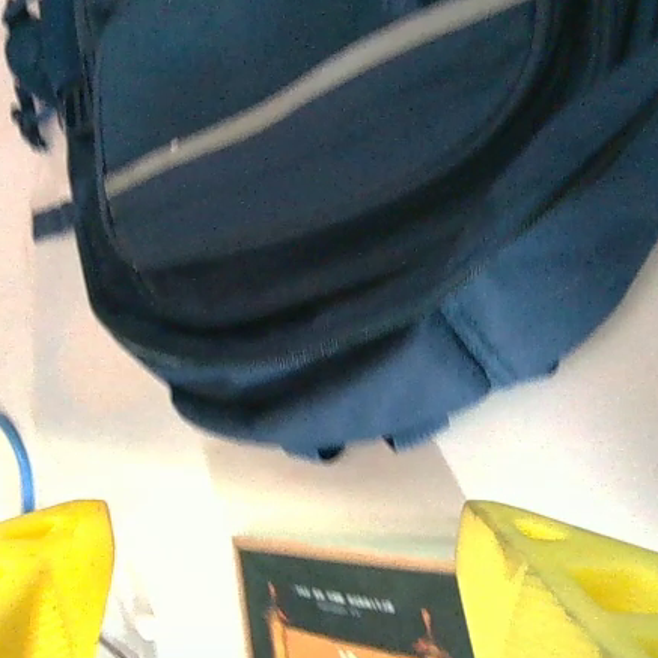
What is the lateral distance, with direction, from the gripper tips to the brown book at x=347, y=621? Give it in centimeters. Right: 3.0 centimeters
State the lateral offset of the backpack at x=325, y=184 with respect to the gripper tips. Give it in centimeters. Right: 1.5 centimeters
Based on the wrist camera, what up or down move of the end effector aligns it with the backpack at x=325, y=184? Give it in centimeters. Up: 1.9 centimeters
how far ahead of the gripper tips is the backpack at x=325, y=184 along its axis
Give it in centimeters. 15.0 centimeters
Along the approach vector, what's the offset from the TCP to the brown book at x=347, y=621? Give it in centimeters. 11.3 centimeters
